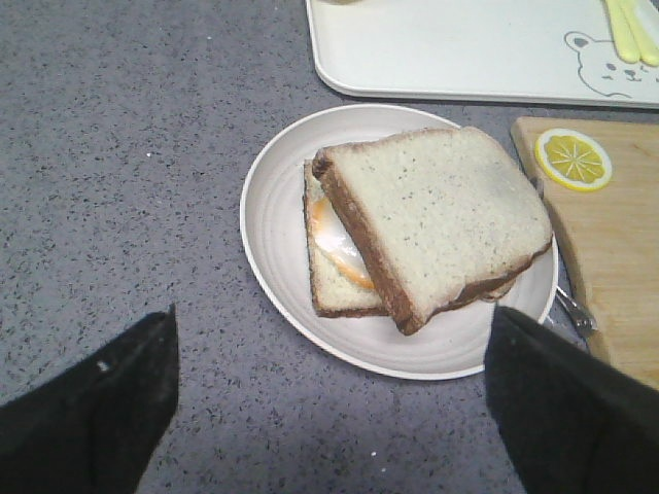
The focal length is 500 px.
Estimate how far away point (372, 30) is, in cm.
46.0
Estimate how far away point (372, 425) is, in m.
0.266
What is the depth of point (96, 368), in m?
0.079
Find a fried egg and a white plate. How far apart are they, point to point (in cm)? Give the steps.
Fried egg: at (333, 239), depth ≈ 29.8 cm
White plate: at (447, 350), depth ≈ 29.0 cm
Difference in the image plane ≈ 9.1 cm
Depth difference = 29.8 − 29.0 = 0.8 cm
Total distance = √(difference in the image plane² + depth difference²) = √(9.1² + 0.8²) = 9.1 cm
